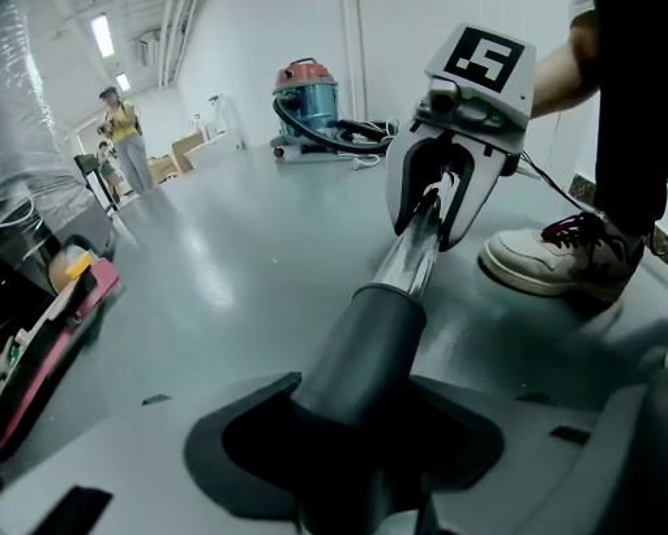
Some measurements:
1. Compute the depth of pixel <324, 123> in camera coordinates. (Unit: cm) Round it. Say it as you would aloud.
Eighty-four centimetres
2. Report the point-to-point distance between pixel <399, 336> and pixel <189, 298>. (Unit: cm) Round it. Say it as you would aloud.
Thirty centimetres
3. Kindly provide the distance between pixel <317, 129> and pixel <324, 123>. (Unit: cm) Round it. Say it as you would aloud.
Five centimetres
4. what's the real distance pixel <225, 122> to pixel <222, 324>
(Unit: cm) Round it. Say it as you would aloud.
Three hundred twenty-seven centimetres
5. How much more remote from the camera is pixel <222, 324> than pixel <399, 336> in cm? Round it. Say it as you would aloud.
Twelve centimetres
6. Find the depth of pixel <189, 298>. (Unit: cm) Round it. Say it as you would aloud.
Twenty-six centimetres
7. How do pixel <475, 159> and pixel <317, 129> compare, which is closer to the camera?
Pixel <475, 159>
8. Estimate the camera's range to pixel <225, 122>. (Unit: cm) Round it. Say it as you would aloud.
Two hundred twenty-six centimetres
